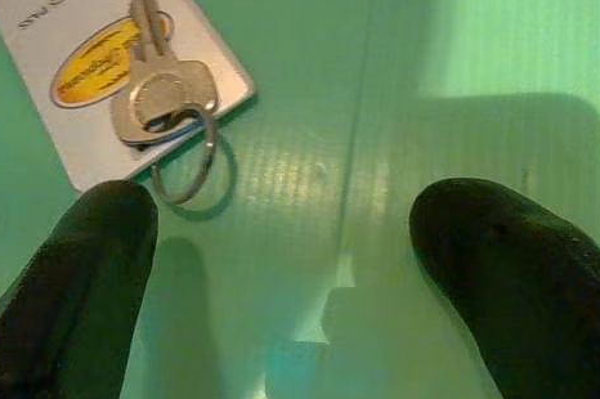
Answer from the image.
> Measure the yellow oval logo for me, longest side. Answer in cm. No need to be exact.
approximately 3 cm
